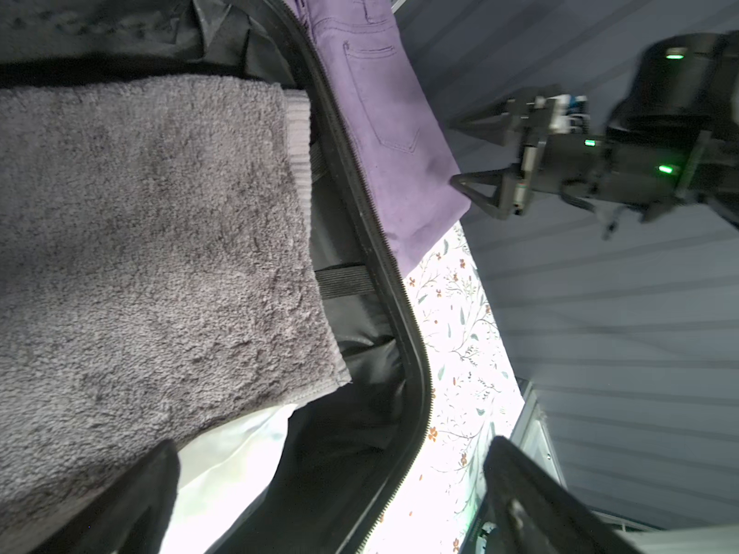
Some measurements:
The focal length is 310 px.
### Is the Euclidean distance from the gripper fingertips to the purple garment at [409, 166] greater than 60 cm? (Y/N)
N

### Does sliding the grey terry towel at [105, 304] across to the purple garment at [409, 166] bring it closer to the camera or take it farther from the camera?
Farther

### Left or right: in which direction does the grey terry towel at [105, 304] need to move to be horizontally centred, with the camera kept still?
Right

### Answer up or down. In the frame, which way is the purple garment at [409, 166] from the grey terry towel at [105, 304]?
Up

